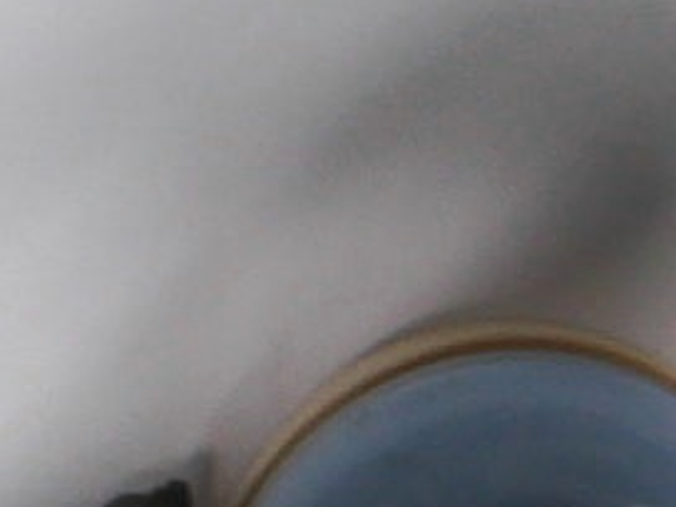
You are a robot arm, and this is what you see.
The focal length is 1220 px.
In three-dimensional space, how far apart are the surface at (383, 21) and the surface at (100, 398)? 4.9 cm
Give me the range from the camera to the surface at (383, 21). 13.0 cm
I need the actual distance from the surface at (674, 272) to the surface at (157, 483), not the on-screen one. 5.9 cm
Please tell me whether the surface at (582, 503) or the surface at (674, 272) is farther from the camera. the surface at (674, 272)
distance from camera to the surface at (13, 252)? 13.2 cm
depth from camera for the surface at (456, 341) 12.1 cm
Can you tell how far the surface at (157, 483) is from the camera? 13.0 cm
